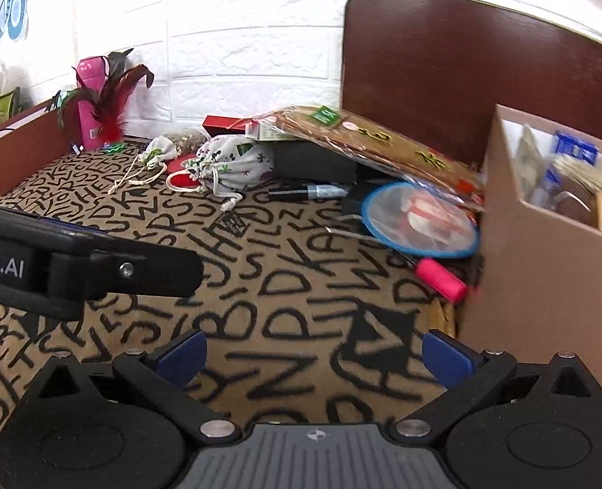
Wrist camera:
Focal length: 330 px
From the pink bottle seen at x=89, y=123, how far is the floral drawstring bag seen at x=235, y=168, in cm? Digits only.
42.0
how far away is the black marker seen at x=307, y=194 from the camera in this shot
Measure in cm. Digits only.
35.9
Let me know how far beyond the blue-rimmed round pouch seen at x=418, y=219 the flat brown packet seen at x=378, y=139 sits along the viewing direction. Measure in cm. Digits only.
5.7
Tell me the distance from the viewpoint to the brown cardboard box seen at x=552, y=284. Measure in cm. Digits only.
13.5
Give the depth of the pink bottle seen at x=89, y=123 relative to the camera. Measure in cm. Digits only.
52.9
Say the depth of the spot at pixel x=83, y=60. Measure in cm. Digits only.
48.2
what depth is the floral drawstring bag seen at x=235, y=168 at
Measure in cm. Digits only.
35.2
